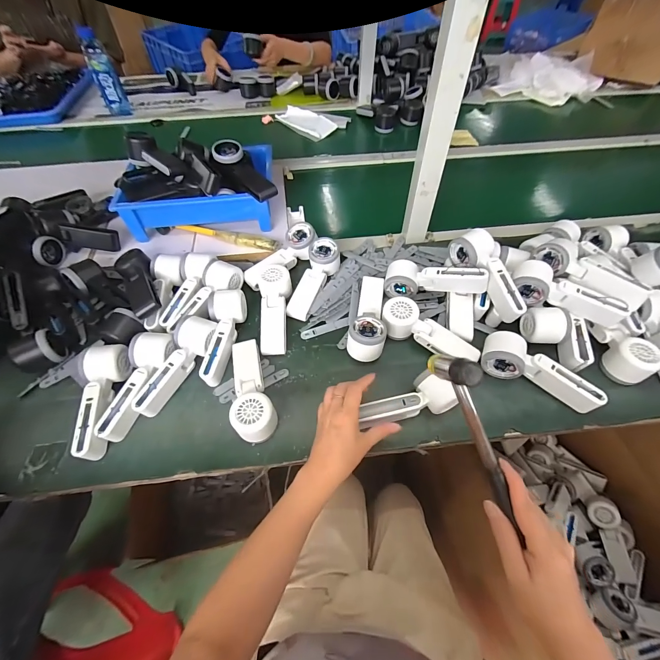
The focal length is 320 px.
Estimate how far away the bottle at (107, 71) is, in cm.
101.7
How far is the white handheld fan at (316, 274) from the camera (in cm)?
59.9
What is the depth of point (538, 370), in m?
0.459
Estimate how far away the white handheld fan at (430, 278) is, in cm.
55.4
